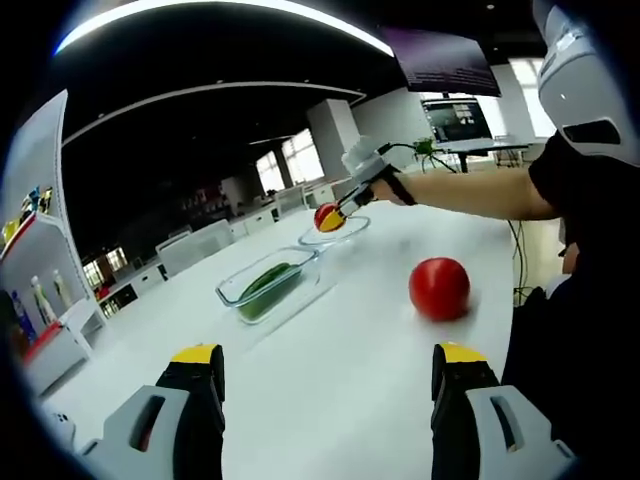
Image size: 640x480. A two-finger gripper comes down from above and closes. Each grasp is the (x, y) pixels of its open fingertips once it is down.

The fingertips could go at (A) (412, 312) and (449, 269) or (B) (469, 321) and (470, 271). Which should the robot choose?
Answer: A

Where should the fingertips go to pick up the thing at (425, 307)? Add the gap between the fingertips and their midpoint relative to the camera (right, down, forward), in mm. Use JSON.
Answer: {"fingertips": [[404, 286], [475, 286]], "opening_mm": 87, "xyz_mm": [128, 50, 214]}

